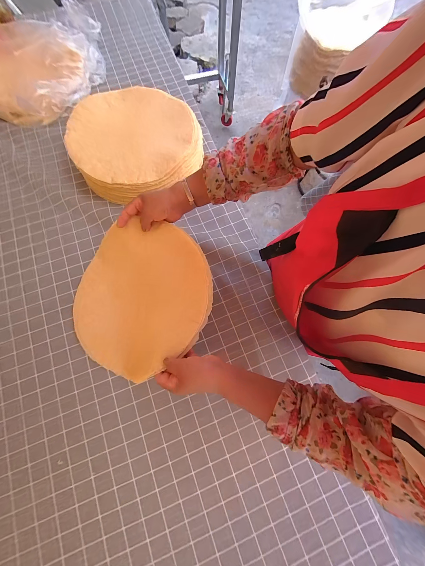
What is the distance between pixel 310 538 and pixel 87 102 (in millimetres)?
1212

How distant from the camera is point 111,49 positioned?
2.481 feet

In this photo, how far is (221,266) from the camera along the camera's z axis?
53.4cm

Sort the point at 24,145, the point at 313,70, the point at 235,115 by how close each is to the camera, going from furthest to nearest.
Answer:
the point at 235,115
the point at 313,70
the point at 24,145

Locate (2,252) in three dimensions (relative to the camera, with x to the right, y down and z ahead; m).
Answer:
(-0.587, -0.084, 0.551)

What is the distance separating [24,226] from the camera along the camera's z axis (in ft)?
1.870

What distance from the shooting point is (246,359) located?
476mm

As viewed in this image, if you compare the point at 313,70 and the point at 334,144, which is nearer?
the point at 334,144

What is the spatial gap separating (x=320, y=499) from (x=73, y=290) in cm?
74.1

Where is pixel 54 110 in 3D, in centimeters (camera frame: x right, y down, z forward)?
(-49.8, -54.3, 62.0)

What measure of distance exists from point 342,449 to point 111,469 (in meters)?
0.454

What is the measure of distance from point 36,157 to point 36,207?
0.605 ft

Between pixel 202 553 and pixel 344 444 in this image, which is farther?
pixel 202 553

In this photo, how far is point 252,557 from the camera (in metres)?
0.377

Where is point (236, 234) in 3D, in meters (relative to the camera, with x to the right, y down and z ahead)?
(0.069, -0.139, 0.559)

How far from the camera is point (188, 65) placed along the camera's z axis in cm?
168.7

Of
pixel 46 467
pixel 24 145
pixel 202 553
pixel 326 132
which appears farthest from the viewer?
pixel 24 145

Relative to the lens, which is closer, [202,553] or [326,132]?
[326,132]

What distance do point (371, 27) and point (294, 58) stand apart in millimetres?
411

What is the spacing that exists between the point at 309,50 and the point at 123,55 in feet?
3.037

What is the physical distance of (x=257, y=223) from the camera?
1.403 metres

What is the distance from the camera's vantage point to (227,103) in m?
1.458

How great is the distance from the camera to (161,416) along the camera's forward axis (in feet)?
1.453
